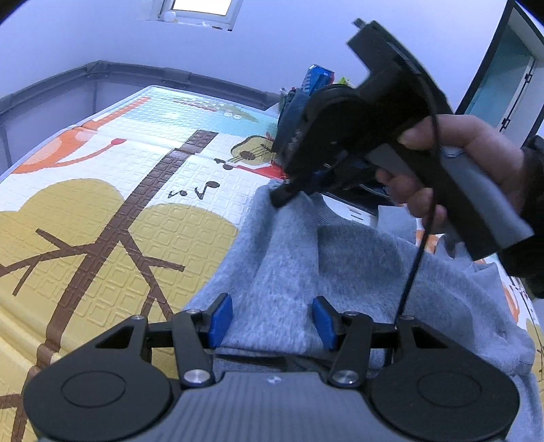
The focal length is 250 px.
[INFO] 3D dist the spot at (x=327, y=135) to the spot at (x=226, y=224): 12.8 cm
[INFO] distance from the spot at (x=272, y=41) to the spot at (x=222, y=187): 121.1 cm
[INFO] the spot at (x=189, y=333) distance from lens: 8.2 cm
